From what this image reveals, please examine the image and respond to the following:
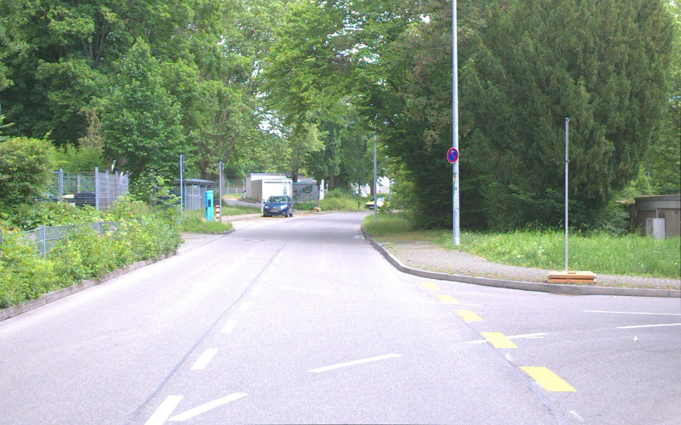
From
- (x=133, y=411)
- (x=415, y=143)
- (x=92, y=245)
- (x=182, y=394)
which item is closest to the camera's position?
(x=133, y=411)

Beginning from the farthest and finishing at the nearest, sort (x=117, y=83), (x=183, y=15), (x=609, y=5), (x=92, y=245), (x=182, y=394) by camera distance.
(x=183, y=15) > (x=117, y=83) > (x=609, y=5) > (x=92, y=245) > (x=182, y=394)

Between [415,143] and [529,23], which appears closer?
[529,23]

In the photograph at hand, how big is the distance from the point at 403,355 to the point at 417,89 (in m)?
33.9

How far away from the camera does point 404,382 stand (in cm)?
1040

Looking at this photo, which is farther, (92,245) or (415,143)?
(415,143)

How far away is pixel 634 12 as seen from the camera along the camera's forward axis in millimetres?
34380

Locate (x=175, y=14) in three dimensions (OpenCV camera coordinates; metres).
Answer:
(-9.35, -11.07, 69.91)

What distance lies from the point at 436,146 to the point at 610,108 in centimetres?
1314

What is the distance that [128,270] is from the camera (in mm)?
23145

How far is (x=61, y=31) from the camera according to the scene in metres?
66.9

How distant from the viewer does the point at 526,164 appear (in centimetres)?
3586

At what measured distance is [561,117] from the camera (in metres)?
34.5

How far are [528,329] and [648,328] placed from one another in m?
1.74

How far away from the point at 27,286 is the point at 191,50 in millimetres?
64072

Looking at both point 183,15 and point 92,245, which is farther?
point 183,15

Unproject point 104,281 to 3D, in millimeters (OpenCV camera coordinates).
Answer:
(-3961, 1236, 20604)

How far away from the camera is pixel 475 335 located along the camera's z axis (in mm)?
14218

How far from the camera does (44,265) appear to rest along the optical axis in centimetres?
1696

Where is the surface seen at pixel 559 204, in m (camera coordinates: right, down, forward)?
(6.43, -0.12, 35.40)

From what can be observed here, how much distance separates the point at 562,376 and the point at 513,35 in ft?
85.1

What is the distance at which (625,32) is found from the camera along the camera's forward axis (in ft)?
111

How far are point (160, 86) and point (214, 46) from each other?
2226 cm
